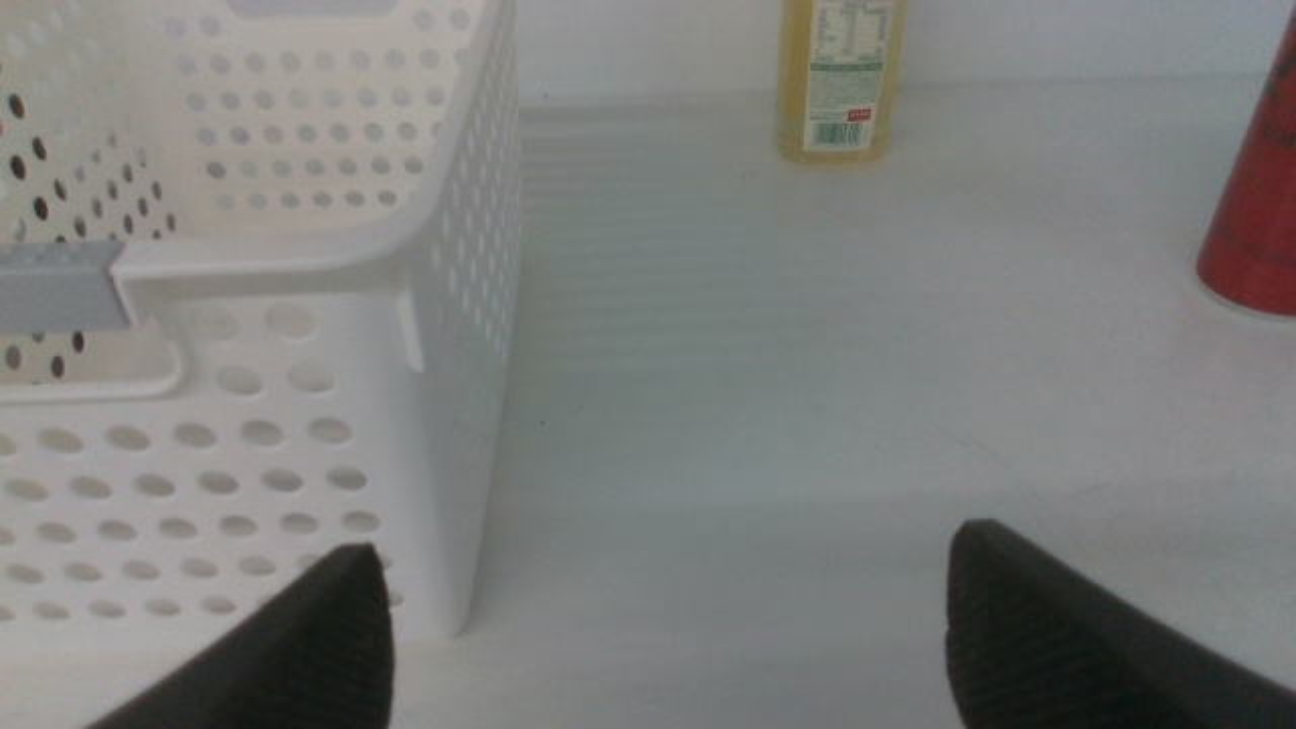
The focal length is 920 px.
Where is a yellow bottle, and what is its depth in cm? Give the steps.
Pixel: (841, 92)
Edges: (778, 82), (896, 82)
Size in pixels = 896 − 778 = 118 px
Real size ≈ 6.2 cm
Depth = focal length × real size ÷ size in pixels = 920 × 6.2 ÷ 118 = 48.3 cm
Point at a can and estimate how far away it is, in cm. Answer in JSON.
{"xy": [1256, 205], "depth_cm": 36.9}
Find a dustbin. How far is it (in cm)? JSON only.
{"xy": [306, 264], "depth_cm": 17.6}
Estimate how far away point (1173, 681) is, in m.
0.078
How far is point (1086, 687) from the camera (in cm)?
8.7
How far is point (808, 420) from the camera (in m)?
0.350
